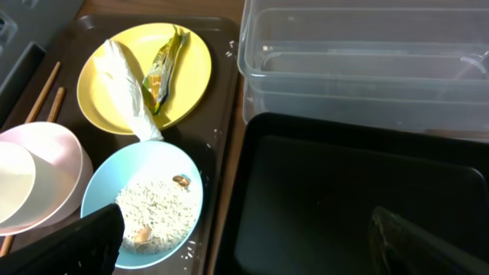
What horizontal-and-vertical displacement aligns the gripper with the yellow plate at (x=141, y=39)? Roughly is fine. 155 millimeters to the left / 50 millimeters up
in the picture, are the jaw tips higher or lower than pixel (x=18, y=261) higher
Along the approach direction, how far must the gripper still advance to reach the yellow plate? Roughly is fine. ~329 millimeters
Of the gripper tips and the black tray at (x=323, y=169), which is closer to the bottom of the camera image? the gripper tips
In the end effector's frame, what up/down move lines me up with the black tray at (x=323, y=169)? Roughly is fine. 79 millimeters down
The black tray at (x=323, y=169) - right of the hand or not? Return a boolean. true
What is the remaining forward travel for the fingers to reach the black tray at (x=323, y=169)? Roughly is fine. ~169 millimeters
